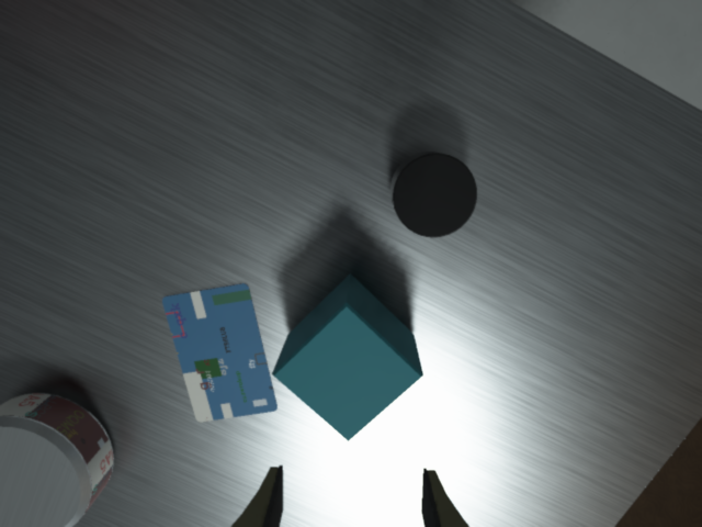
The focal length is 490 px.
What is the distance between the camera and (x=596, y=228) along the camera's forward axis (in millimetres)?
274

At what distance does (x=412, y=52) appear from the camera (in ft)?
0.835

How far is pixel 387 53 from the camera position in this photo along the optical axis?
10.04 inches

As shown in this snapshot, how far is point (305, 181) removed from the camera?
0.273 metres

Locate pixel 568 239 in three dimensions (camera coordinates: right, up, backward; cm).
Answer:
(12.4, 1.3, -27.6)

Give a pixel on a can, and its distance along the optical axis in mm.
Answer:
[49,461], 284 mm

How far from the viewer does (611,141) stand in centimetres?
26.2

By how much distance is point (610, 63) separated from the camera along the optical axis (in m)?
0.253

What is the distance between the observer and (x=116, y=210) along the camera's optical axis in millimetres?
281

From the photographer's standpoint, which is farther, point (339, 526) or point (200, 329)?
point (339, 526)

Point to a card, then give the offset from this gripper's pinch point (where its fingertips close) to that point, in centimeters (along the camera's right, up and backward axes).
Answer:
(221, 352), offset (-8.1, 1.8, -14.2)

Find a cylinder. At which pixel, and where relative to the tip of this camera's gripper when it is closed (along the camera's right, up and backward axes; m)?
(433, 193), offset (0.041, 0.108, -0.083)

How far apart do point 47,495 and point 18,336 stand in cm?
9.8

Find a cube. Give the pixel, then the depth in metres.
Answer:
(349,359), 0.240 metres

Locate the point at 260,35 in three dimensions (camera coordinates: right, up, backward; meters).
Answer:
(-0.047, 0.119, -0.255)

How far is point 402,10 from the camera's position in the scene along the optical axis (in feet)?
0.819

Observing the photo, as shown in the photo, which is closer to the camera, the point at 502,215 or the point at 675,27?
the point at 502,215

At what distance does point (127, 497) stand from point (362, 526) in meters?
0.161

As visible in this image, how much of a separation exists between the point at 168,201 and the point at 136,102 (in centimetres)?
5.5

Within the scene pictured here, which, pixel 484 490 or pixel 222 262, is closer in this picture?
pixel 222 262

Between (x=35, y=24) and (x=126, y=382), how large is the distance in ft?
0.688
